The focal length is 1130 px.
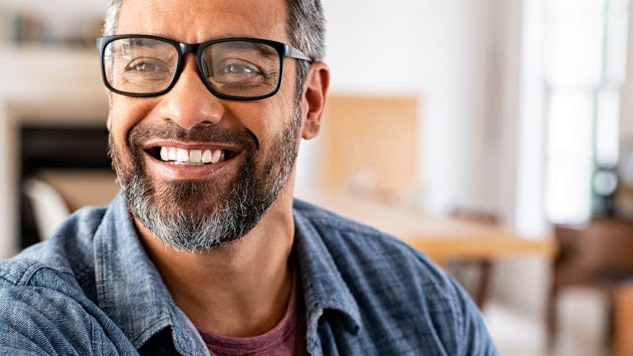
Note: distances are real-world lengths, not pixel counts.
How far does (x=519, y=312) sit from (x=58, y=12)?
3.71m

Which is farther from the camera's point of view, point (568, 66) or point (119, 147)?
point (568, 66)

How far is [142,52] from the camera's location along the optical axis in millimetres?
1173

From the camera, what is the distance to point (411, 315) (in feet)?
4.47

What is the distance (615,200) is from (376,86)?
239 cm

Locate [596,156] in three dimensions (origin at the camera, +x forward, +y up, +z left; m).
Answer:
(7.00, 0.13, -1.73)

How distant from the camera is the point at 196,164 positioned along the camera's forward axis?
120 cm

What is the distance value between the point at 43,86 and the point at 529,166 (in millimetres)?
3315

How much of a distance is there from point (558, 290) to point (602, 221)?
1.76ft

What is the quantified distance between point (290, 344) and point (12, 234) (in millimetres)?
6690

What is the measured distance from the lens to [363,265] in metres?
1.42

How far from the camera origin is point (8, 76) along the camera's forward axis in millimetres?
7497

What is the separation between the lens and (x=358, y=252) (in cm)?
144

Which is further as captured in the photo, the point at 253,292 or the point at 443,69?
the point at 443,69

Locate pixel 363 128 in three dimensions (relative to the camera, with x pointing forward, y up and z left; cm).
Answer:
(811, 35, -33)

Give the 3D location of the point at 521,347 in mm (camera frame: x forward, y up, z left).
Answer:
(6256, -943, -1145)

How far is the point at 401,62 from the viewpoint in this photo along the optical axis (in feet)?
27.0

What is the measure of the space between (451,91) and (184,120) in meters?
7.27

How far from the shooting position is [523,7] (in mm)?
7736

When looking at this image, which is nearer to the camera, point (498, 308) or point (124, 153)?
point (124, 153)

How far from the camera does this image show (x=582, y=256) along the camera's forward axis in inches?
240
